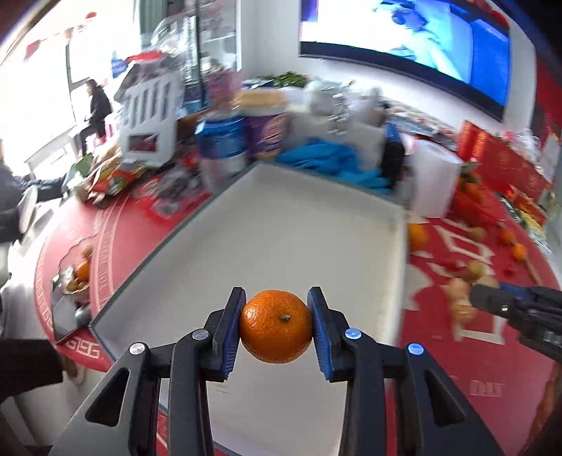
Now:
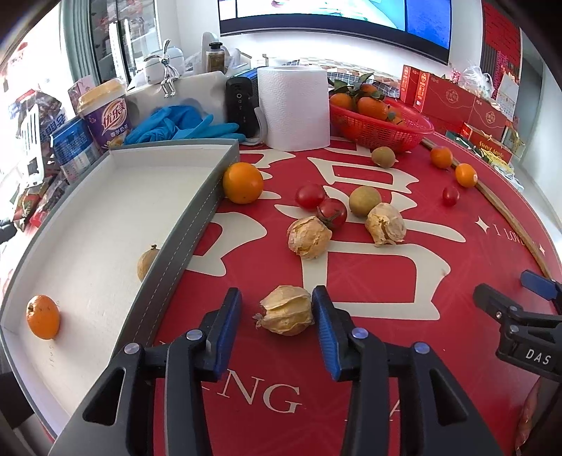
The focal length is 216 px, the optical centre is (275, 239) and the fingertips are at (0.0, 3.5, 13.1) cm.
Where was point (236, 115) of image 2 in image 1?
[388, 172]
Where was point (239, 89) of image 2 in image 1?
[397, 153]
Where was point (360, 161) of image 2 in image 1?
[462, 233]
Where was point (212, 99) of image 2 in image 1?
[372, 151]
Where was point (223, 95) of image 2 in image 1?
[382, 152]
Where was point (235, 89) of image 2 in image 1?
[393, 151]
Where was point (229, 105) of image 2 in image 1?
[384, 161]
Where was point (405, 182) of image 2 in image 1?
[488, 255]
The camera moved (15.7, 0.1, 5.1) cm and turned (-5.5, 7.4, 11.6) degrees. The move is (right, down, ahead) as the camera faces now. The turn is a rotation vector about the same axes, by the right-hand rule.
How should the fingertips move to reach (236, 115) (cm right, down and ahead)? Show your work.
Same point in image 1: (388, 172)
Lens distortion: too large to triangulate
Depth ≈ 24.0 cm
Right of the camera ≈ -5.0 cm
Down from the camera ≈ -15.8 cm
Offset = (right, down, depth) − fingertips = (-5.0, -15.8, 24.0) − (0.0, 3.5, 13.1) = (-5.0, -19.3, 10.9) cm
If I closed now, would that point be between the fingertips? no
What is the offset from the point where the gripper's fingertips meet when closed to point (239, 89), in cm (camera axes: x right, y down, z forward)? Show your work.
Same point in image 1: (397, 153)
Lens distortion: too large to triangulate
Depth ≈ 21.3 cm
Right of the camera ≈ -4.4 cm
Down from the camera ≈ -18.1 cm
Offset = (right, down, depth) − fingertips = (-4.4, -18.1, 21.3) − (0.0, 3.5, 13.1) = (-4.4, -21.6, 8.2) cm
If I closed now, would that point be between the fingertips? no
